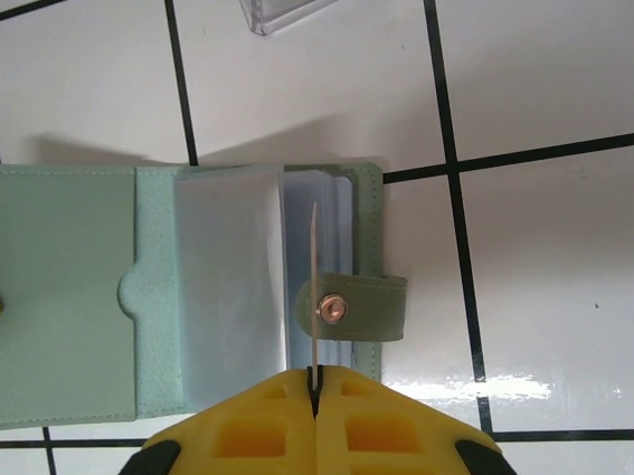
Question: Can you tell how far the surface at [540, 8] is from the camera? A rough figure will do. Reply in plain English.
Answer: The surface at [540, 8] has a depth from the camera of 148 millimetres.

Question: the depth at the surface at [633, 31]? A rough figure will do. Reply in plain English.
Answer: The surface at [633, 31] appears at a camera distance of 143 millimetres.

Question: I need to know if the surface at [246, 136] is closer than 100 millimetres to the camera. Reply YES or NO.
Answer: NO.

Question: What's the depth of the surface at [28, 229] in this frame? A rough figure will do. Reply in plain English.
Answer: Seen from the camera, the surface at [28, 229] lies at a depth of 173 millimetres.

Question: What's the camera's distance to the surface at [444, 311]? A rough figure will do. Reply in plain English.
Answer: Measured from the camera, the surface at [444, 311] is 164 millimetres away.

Question: What is the depth value of the surface at [259, 296]? A rough figure will do. Reply in plain English.
Answer: The camera sees the surface at [259, 296] at a depth of 158 millimetres.

Question: Guess how far the surface at [267, 186] is from the lens. A rough figure will do. Reply in plain English.
Answer: The estimated depth of the surface at [267, 186] from the camera is 152 millimetres.

